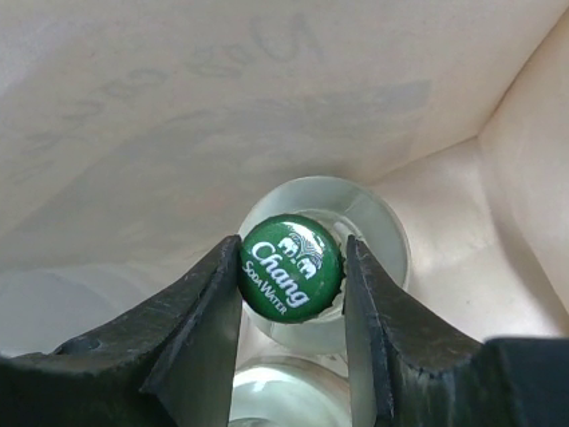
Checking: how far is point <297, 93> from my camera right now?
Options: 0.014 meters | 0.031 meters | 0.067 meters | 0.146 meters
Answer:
0.146 meters
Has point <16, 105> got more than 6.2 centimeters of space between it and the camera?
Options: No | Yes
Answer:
Yes
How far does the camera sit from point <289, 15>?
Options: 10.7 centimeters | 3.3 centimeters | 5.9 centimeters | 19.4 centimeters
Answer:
10.7 centimeters
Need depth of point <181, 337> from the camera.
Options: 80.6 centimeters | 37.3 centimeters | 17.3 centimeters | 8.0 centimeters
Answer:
8.0 centimeters
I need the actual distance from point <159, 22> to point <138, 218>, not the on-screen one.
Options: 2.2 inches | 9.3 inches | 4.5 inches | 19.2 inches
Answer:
4.5 inches
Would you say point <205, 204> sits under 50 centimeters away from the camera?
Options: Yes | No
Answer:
Yes
